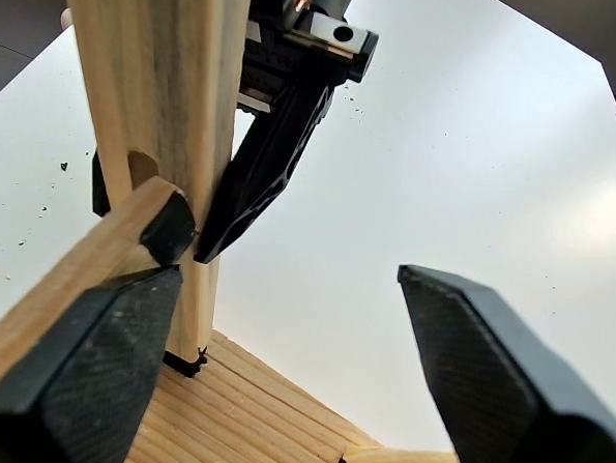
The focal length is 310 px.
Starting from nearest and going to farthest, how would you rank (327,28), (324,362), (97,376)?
(97,376) → (327,28) → (324,362)

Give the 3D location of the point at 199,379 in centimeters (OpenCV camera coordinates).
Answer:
(-6.8, 9.2, 18.9)

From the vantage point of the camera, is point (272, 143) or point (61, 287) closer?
point (61, 287)

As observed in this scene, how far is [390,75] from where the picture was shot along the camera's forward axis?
0.412m

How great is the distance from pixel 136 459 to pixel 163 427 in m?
0.020

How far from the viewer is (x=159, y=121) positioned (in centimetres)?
8.4

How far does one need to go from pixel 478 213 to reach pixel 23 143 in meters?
0.415

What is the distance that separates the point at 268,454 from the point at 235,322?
8.3 centimetres

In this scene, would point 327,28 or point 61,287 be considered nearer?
point 61,287

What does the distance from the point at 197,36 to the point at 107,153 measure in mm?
50

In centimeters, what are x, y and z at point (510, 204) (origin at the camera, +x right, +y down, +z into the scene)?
(23.4, -3.0, 37.2)

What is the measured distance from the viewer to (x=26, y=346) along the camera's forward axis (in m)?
0.054

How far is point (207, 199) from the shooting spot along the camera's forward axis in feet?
0.347

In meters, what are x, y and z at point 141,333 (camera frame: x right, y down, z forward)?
(-0.040, 0.024, 0.073)

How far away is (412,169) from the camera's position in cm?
34.8

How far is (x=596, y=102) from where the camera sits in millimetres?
569

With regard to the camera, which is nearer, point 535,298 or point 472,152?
point 535,298

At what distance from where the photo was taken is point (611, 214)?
0.428 metres

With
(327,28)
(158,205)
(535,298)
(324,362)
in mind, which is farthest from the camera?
(535,298)

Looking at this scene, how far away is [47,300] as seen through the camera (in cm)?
6.3

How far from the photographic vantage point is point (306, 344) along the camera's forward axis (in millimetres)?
225

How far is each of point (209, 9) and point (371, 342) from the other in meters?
0.230

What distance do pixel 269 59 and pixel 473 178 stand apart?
0.327m
